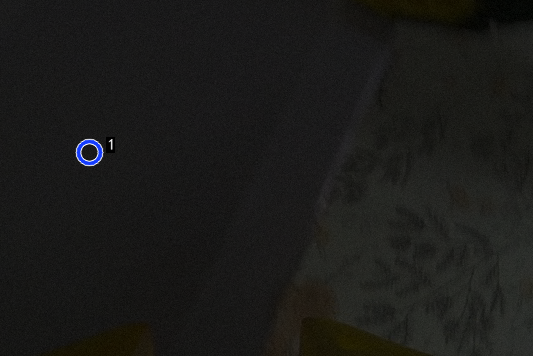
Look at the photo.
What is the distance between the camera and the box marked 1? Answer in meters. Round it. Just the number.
0.19
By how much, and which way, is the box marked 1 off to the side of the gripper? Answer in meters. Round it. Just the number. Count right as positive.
-0.05
